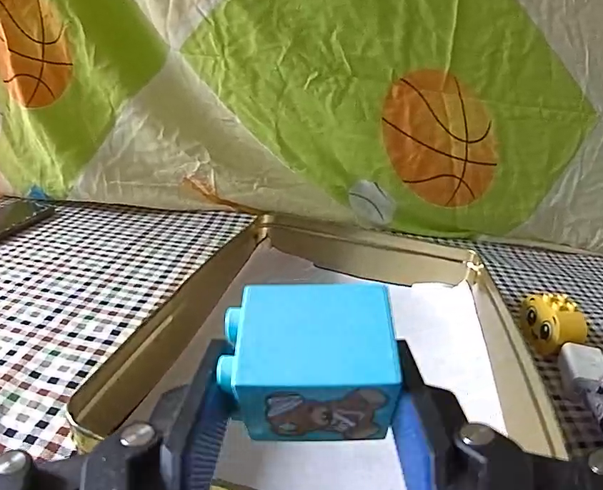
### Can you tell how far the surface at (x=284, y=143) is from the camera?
49.7cm

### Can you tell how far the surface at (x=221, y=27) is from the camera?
43.4cm

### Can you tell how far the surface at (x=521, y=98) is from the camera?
46.7cm

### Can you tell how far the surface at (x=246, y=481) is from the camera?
16.8cm

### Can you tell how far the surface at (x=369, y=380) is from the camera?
9.2cm

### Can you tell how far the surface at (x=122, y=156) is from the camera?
48.8cm

